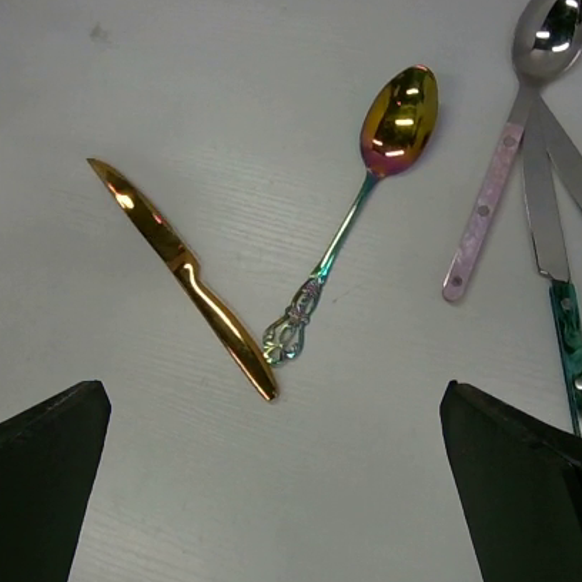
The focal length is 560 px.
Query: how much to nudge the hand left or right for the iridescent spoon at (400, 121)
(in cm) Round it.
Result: Looks like 8 cm right.
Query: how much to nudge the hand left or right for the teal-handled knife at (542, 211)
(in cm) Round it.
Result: Looks like 16 cm right.
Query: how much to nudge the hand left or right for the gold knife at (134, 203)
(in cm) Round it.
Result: Looks like 9 cm left.
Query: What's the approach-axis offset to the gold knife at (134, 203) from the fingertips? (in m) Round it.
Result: 0.23 m ahead.
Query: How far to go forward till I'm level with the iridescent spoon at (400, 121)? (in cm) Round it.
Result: 23 cm.
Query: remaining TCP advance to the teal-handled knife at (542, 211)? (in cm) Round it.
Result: 19 cm more.
